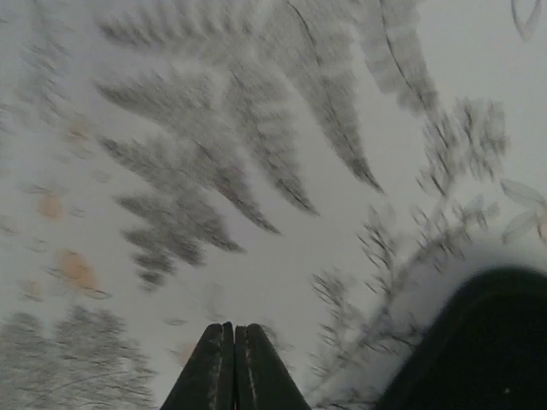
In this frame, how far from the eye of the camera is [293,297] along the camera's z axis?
124 mm

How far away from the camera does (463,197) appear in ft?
0.348

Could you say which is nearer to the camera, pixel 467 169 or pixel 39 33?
pixel 467 169

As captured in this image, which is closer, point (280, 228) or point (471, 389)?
point (471, 389)

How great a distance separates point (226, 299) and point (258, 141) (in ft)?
0.162

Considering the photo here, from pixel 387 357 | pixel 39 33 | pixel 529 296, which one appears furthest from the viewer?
pixel 39 33

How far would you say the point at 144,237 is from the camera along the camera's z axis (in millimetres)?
139

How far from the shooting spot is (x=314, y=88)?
11.4 cm

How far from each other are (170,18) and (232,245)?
2.82 inches

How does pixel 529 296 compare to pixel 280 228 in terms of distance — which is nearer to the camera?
pixel 529 296

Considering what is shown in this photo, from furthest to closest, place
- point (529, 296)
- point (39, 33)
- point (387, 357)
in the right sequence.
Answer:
1. point (39, 33)
2. point (387, 357)
3. point (529, 296)

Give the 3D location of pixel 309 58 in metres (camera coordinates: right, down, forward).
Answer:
(0.009, -0.039, 0.113)

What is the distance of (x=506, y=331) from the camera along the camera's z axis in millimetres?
96

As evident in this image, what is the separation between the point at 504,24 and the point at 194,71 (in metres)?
0.079

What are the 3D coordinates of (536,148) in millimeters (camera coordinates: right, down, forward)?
(58, -13, 100)

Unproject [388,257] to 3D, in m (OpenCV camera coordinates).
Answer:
(0.029, 0.013, 0.114)

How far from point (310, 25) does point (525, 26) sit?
4.8cm

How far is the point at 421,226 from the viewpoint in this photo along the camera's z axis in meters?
0.110

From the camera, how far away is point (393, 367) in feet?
0.384

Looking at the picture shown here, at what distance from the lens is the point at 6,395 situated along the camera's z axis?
0.577 feet

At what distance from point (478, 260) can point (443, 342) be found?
0.071ft

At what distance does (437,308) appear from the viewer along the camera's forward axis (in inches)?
4.39

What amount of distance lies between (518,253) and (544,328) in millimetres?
17
